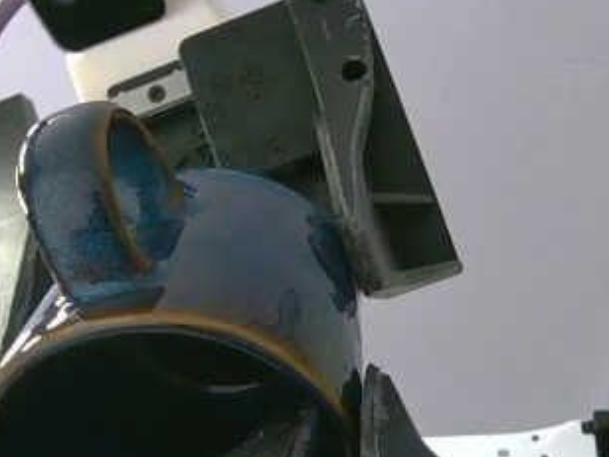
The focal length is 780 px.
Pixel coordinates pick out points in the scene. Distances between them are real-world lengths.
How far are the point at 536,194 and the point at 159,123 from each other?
59.4 centimetres

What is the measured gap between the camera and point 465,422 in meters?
0.869

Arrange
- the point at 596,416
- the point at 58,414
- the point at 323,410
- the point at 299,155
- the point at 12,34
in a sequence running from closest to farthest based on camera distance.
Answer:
1. the point at 323,410
2. the point at 58,414
3. the point at 299,155
4. the point at 596,416
5. the point at 12,34

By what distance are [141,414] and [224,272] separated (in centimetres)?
4.9

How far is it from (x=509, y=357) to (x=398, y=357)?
12.4 centimetres

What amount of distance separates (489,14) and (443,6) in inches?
1.73

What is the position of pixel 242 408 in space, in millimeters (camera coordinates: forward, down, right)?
(168, 39, -13)

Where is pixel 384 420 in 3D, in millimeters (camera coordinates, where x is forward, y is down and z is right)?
(110, 28, 12)

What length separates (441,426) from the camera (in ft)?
2.857

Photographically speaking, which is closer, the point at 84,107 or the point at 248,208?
the point at 84,107

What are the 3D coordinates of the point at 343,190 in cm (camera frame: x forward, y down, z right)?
(18.2, -0.9, 0.9)

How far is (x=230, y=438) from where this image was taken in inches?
6.49

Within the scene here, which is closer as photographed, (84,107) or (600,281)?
(84,107)

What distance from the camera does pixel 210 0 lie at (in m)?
0.276

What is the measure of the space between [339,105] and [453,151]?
0.587 m

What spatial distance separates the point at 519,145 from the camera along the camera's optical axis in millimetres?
774

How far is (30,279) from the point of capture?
0.653ft

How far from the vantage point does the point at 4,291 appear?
0.195 meters

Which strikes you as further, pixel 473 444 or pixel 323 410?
pixel 473 444

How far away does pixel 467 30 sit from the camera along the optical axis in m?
0.745

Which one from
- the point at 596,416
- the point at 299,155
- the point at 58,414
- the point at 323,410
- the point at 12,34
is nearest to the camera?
the point at 323,410

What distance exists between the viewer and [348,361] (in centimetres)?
13.7
